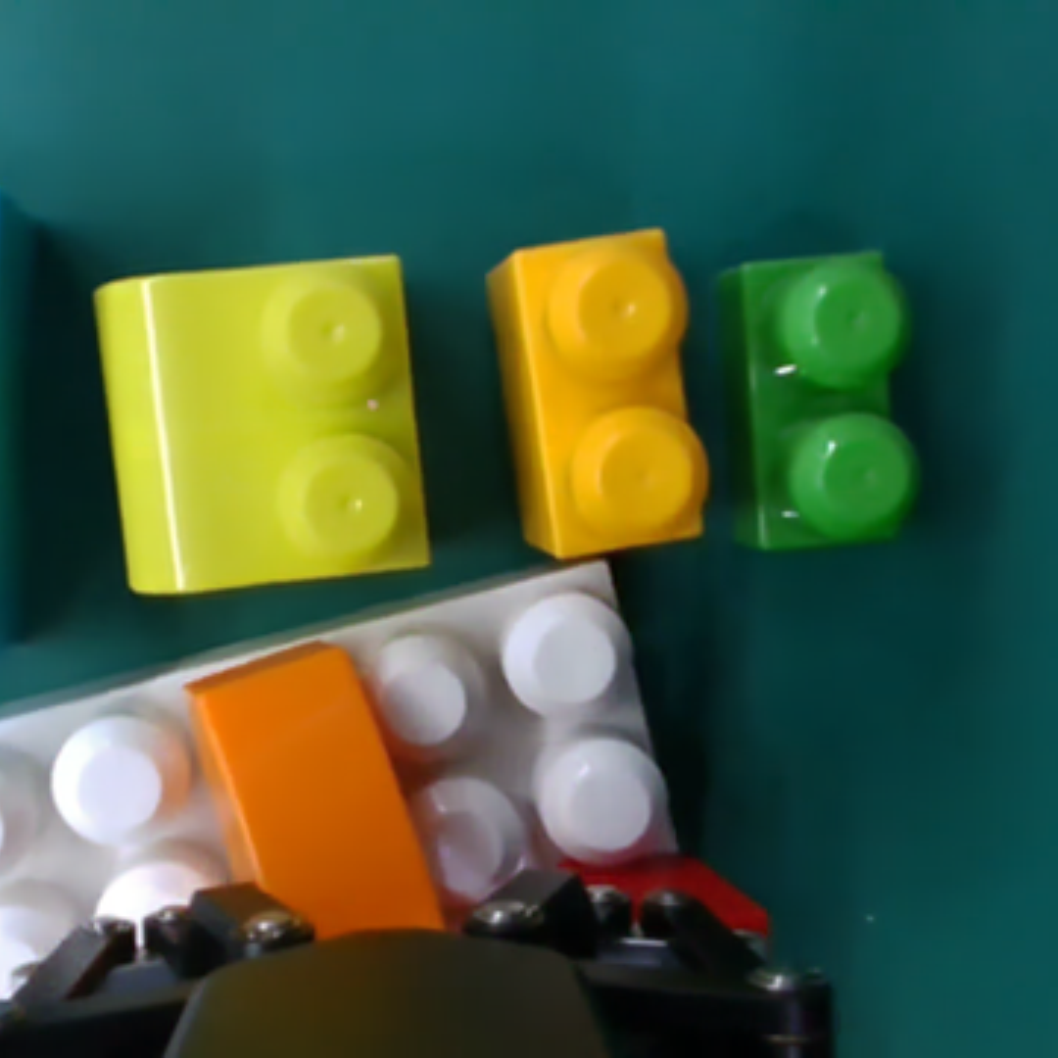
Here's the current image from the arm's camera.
Q: Need depth of the orange brick at [295, 762] from the camera. In mm, please. Digits only.
A: 257
Q: what depth is the small green plastic brick at [812, 310] at
In mm, please. Digits only.
A: 275
Q: Tell me the actual length of the small green plastic brick at [812, 310]. In mm, please. Digits only.
A: 60
Q: How wide do my fingers need to spread to hold the small green plastic brick at [812, 310]? In mm, please. Digits only.
A: 33
